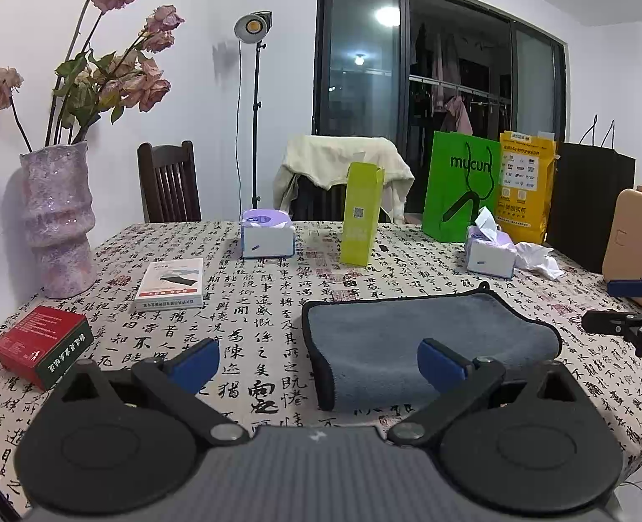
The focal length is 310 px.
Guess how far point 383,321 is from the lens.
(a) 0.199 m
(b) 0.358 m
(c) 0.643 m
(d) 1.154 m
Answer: b
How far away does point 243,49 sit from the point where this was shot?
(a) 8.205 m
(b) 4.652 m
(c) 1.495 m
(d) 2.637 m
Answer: c
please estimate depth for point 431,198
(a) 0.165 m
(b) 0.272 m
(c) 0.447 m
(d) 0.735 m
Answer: d
